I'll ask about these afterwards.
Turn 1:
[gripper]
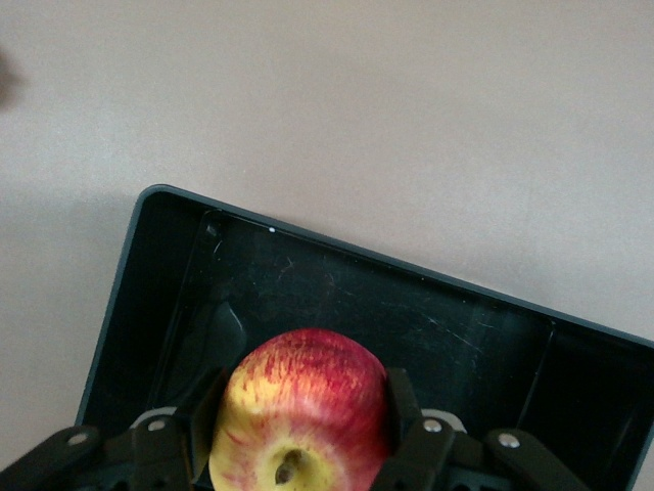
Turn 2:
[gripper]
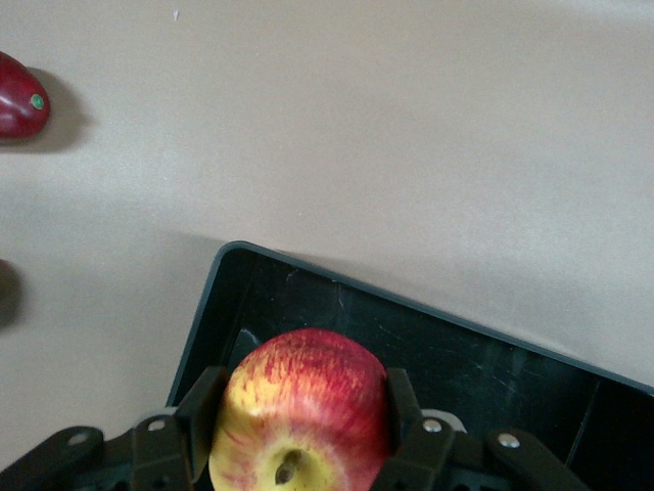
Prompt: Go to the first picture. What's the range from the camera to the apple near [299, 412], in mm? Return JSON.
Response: {"result_mm": 128}

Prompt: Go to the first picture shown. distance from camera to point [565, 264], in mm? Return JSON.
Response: {"result_mm": 324}

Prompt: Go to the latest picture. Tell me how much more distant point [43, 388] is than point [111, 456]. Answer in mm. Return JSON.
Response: {"result_mm": 209}

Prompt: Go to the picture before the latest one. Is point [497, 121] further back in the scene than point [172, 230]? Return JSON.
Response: {"result": true}

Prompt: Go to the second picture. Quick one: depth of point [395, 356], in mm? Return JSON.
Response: {"result_mm": 319}

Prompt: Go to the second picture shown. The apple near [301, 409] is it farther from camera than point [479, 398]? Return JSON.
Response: {"result": false}

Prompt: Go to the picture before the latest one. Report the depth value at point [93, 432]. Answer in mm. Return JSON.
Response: {"result_mm": 108}

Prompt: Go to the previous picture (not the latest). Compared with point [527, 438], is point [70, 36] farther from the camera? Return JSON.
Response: {"result": true}

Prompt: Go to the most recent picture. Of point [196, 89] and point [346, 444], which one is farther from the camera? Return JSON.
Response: {"result": "point [196, 89]"}

